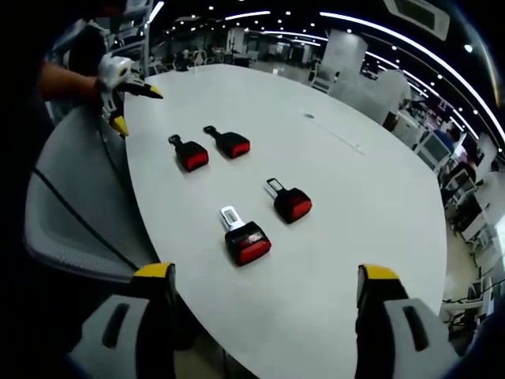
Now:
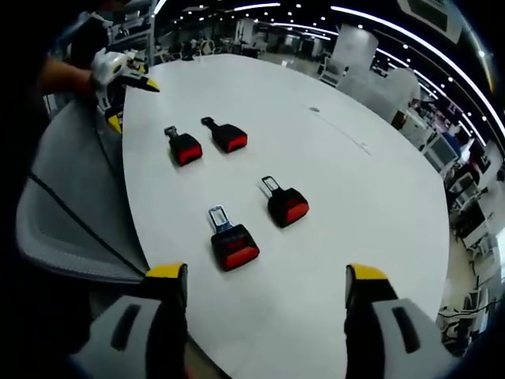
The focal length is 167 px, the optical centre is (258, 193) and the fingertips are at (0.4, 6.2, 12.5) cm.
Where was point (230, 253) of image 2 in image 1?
[244, 248]
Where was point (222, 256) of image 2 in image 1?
[236, 251]
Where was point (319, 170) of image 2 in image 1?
[318, 172]
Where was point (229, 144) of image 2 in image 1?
[233, 151]
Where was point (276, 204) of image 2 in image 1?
[282, 203]
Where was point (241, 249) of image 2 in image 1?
[254, 244]
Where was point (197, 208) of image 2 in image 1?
[207, 210]
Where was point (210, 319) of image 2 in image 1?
[227, 312]
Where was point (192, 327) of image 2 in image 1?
[210, 322]
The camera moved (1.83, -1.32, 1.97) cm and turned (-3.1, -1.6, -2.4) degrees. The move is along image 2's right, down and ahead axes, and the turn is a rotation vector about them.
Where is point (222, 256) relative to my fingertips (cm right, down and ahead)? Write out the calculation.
Match in image 1: (236, 251)
Lens distortion: too large to triangulate
Depth by eye ≈ 18.1 cm
Right of the camera ≈ -4.2 cm
Down from the camera ≈ 7.3 cm
Offset = (right, down, depth) - fingertips = (-4.2, 7.3, 18.1) - (0.4, 6.2, 12.5) = (-4.6, 1.1, 5.6) cm
Between the fingers? no
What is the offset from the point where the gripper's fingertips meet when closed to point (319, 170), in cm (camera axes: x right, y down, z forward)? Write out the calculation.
Match in image 1: (318, 172)
Lens distortion: small
Without the rotation = (318, 172) rotated by (3.1, 1.6, 2.4) degrees = (325, 165)
Shift in x = 325 - 319 = 6 px, too small to triangulate
Depth by eye ≈ 32.4 cm
Right of the camera ≈ 12.7 cm
Down from the camera ≈ -4.6 cm
Offset = (right, down, depth) - fingertips = (12.7, -4.6, 32.4) - (0.4, 6.2, 12.5) = (12.3, -10.8, 19.9) cm
Between the fingers? no
